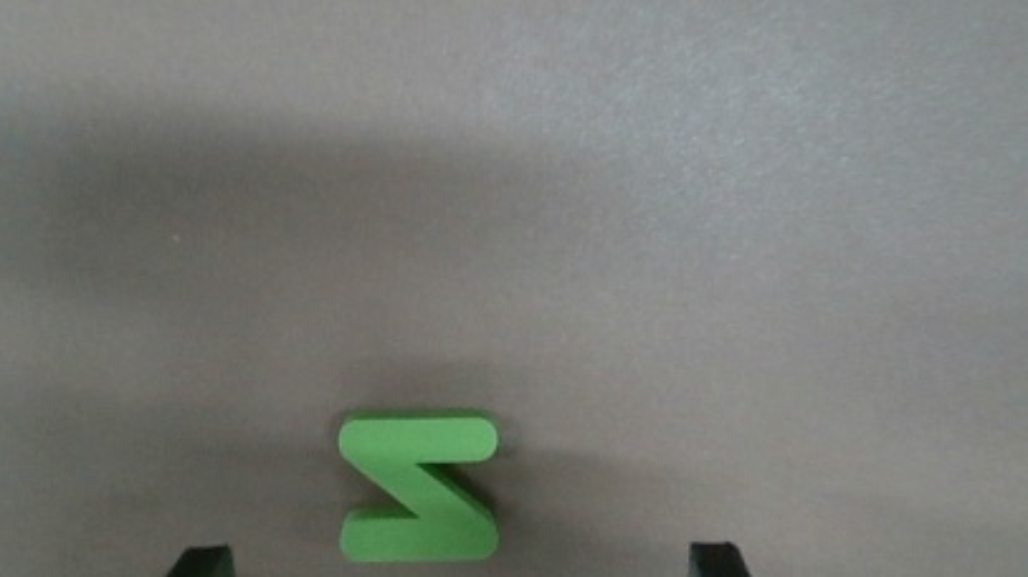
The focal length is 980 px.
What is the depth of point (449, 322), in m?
0.203
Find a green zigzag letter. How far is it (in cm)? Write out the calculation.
Location: (419, 487)
Edge pixels: (418, 416), (422, 560)
Apparent size = sqrt((422 - 418)^2 + (560 - 416)^2) = 144 px
Real size: about 2.9 cm
Depth = focal length * real size / apparent size = 980 * 2.9 / 144 = 19.7 cm
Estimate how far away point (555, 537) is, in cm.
20.8
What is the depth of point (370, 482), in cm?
20.5
